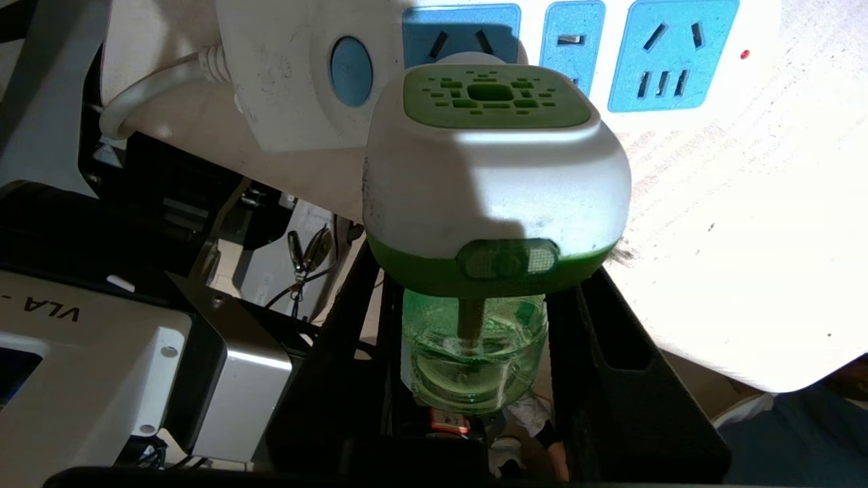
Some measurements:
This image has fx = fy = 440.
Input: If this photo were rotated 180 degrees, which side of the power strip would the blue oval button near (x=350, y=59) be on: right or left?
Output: Right
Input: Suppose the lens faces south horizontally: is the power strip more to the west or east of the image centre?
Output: West
